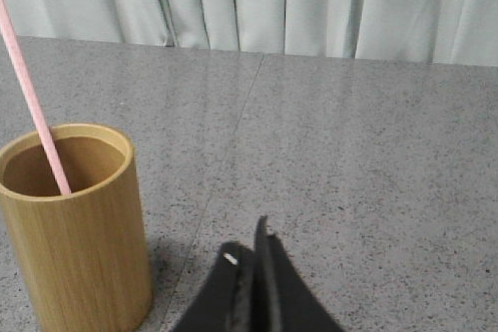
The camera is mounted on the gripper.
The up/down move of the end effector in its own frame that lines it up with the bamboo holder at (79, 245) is 82 mm down.
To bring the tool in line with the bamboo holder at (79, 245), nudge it left.
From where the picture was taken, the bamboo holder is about 281 mm away.
